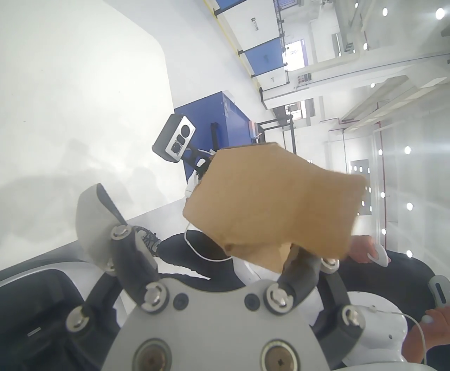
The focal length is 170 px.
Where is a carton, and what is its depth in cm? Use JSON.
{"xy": [260, 200], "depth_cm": 10.8}
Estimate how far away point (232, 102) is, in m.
0.845
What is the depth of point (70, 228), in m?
0.315
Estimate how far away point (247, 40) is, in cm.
368.3
